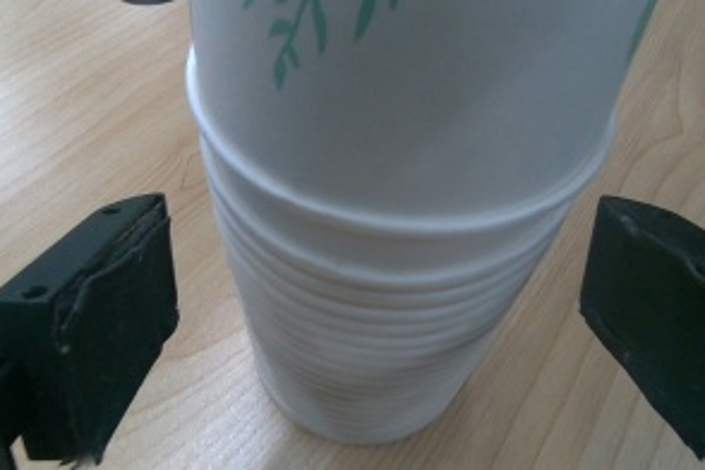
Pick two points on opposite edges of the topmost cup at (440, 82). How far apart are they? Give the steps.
True span ≈ 6.0 cm
Opposite edges: (197, 82), (619, 82)
Span in the image = 619 - 197 = 422 px
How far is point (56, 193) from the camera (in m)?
0.21
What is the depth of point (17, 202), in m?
0.21
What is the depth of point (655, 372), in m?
0.09
